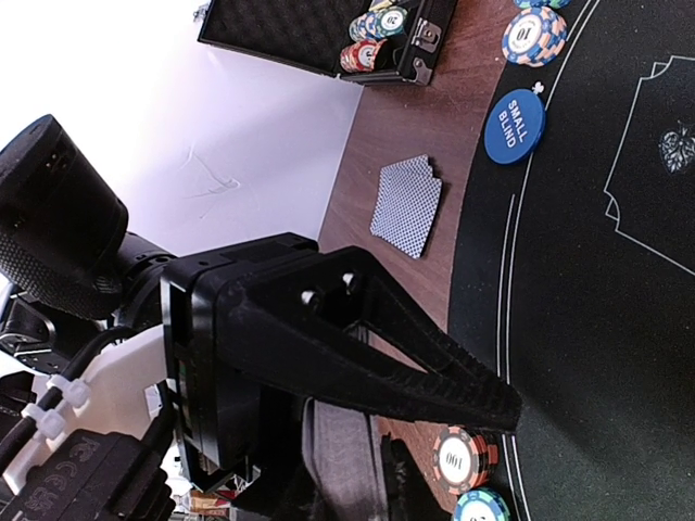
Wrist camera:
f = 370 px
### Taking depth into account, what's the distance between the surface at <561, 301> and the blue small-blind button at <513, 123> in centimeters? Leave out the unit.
10.8

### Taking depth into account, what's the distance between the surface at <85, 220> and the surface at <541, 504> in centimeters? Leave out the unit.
23.2

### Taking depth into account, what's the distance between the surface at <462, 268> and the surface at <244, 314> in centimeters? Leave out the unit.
17.3

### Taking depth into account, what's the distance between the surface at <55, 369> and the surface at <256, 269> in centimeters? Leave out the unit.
14.8

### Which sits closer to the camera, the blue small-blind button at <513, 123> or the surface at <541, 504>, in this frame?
surface at <541, 504>

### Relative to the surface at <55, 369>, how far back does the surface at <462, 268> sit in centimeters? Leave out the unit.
8.4

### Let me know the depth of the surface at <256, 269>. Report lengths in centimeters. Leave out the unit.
9.8

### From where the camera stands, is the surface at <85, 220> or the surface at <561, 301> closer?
surface at <85, 220>

